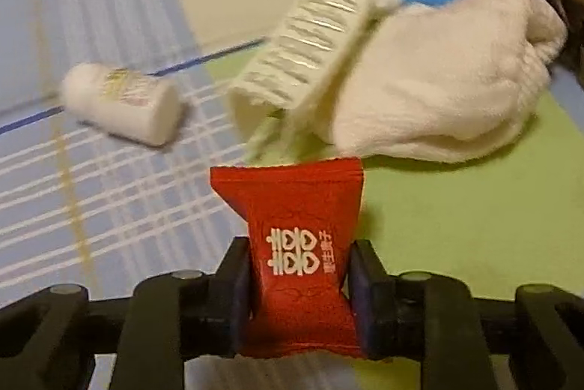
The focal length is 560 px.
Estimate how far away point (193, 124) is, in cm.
22.4
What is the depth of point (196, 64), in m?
0.242
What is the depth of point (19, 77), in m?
0.233
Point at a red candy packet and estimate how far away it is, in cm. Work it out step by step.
Pixel: (300, 213)
Endpoints: (286, 165), (291, 353)
Size in pixels = √((291 − 286)² + (353 − 165)²) = 188 px
Physical size ≈ 4.6 cm
Depth = focal length × physical size / size in pixels = 560 × 4.6 / 188 = 13.7 cm
